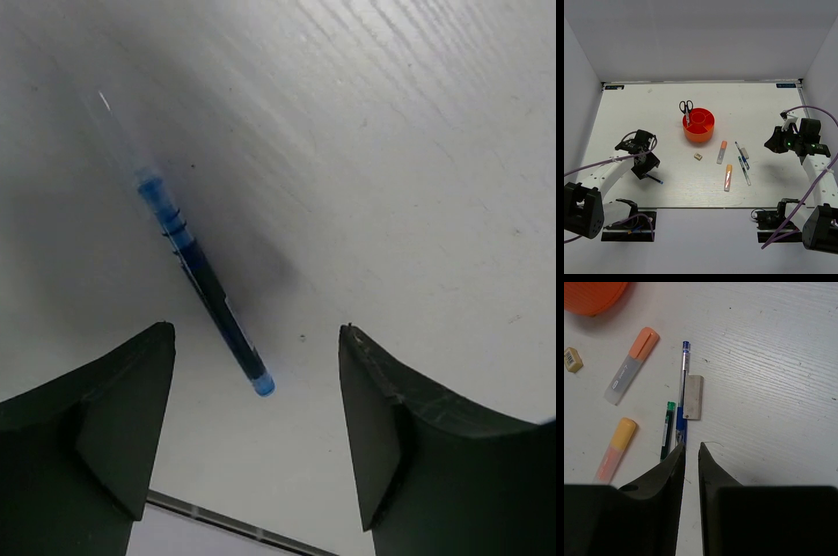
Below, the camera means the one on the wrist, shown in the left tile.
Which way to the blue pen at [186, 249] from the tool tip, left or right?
Looks like left.

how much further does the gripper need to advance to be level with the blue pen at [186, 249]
I'd say 3.1 centimetres.

